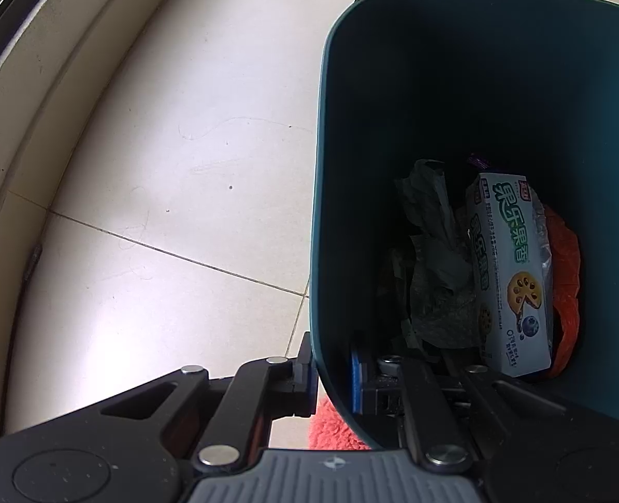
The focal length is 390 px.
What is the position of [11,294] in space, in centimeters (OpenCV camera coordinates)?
(-49.2, 6.9, 49.2)

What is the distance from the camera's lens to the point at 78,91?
0.528m

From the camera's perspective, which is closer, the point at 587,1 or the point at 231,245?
the point at 587,1

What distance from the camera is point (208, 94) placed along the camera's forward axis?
521mm

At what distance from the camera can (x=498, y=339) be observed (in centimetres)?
26.3

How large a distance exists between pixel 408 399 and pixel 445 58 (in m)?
0.202

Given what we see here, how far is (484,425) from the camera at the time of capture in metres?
0.072

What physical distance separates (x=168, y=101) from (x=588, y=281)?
0.588 metres

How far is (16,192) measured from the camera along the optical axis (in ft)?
1.543

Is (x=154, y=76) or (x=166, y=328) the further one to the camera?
(x=154, y=76)

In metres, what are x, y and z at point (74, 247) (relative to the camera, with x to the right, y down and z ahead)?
(-0.352, -0.006, 0.502)

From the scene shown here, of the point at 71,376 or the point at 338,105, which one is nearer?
the point at 338,105

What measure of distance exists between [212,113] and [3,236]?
0.384 metres

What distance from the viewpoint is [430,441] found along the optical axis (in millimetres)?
62

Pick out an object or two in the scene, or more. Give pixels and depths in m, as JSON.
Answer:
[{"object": "orange wrapper", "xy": [565, 276], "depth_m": 0.284}, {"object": "white biscuit box", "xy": [511, 276], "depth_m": 0.270}, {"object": "red fluffy mat", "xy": [332, 432], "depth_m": 0.335}]

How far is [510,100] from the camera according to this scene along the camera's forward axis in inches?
8.94

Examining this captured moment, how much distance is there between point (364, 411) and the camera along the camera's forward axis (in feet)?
0.350

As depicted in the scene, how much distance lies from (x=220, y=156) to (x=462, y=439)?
1.557ft
